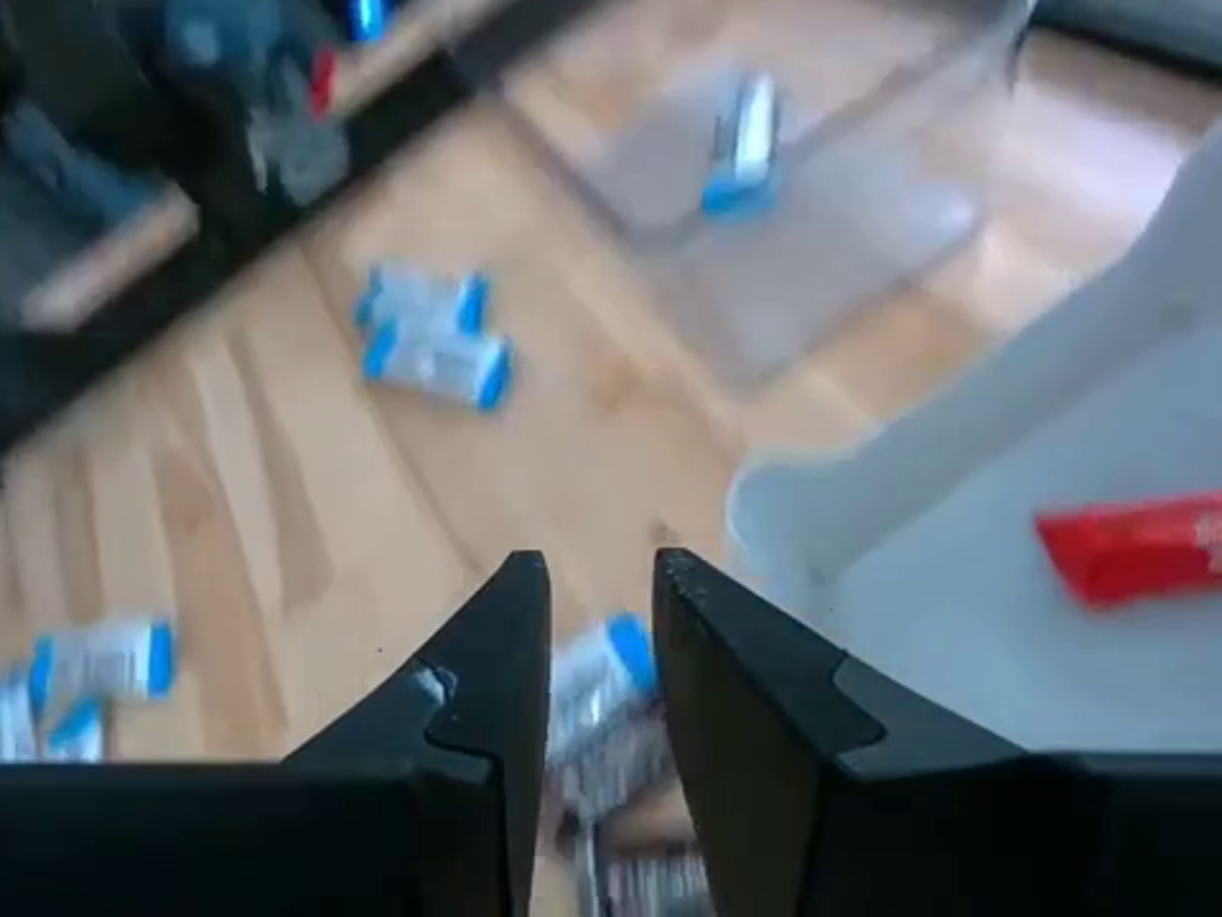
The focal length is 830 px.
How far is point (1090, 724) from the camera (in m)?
0.23
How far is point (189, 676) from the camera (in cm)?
39.0
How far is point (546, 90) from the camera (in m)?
0.53
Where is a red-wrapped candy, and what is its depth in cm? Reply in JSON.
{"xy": [1215, 538], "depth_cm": 21.7}
